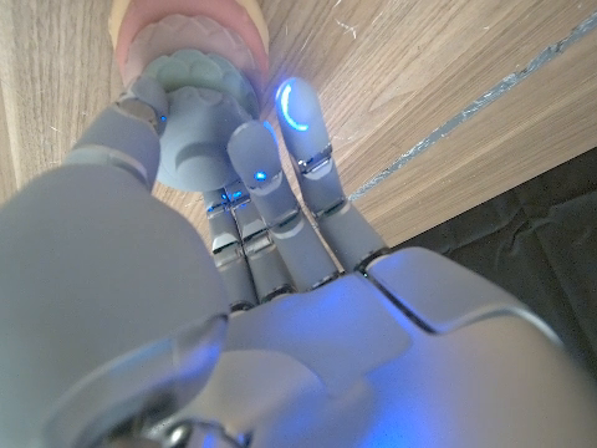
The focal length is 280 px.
Could you check which is nearer to the camera, the surface at (465,263) or the pink disk seen at (193,26)?
pink disk seen at (193,26)

How far is the pale grey-green disk seen at (193,87) from where the picture was taken? Use centimeters.
12.1

How far away from the viewer does the surface at (462,214) sit? Use centimeters.
52.3

Identify the one closer to the camera: the surface at (559,311) or the surface at (447,240).
surface at (559,311)

does the surface at (189,28) sit closer to the lens than the surface at (508,215) does
True or false?
True.

What's the z-distance of the surface at (569,163) from the camera? Use centimeters.
43.3

Distance of the surface at (189,28) relative to the pale grey-green disk seen at (193,87)? Use centimeters.
2.7

